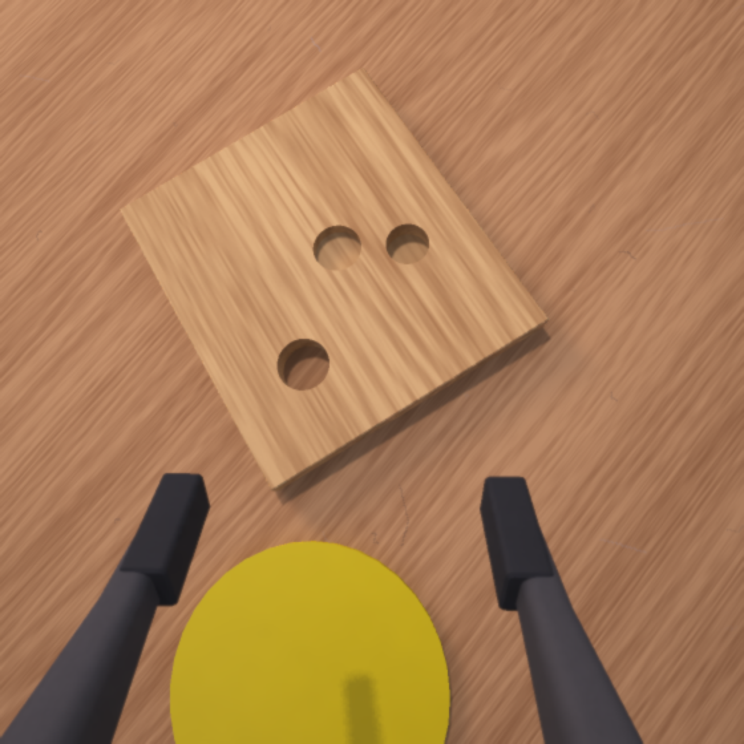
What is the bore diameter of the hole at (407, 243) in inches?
Approx. 0.7 inches.
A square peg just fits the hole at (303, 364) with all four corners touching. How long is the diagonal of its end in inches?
Approx. 0.8 inches.
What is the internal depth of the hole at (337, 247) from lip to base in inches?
Approx. 0.2 inches.
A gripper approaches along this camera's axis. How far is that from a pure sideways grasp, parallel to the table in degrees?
Approx. 77°.
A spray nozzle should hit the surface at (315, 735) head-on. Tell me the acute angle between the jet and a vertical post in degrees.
Approx. 0°.
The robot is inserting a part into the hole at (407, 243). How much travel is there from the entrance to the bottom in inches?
Approx. 0.4 inches.
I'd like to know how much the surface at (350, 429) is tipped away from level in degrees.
Approx. 1°.
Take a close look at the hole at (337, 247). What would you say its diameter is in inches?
Approx. 0.8 inches.
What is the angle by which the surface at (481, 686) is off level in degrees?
Approx. 0°.
